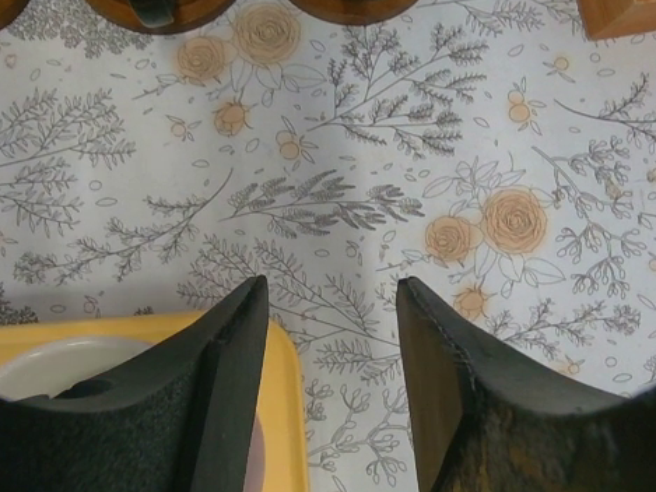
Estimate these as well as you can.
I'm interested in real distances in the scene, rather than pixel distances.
Q1. Could you work out the distance between the spot at pixel <505, 192> and the spot at pixel <581, 20>? No need to be exact.
A1. 121 mm

Q2. Compute the depth of the spot at pixel <581, 20> in camera coordinates. No need to be exact.
A2. 329 mm

Q3. i need the depth for the spot at pixel <507, 322>
No need to be exact.
A3. 314 mm

Q4. Find the distance between the spot at pixel <379, 80> and the camera. No need to be exact.
A4. 318 mm

Q5. Between the spot at pixel <403, 250> and the spot at pixel <343, 406>, what's the distance? No need to be exact.
A5. 92 mm

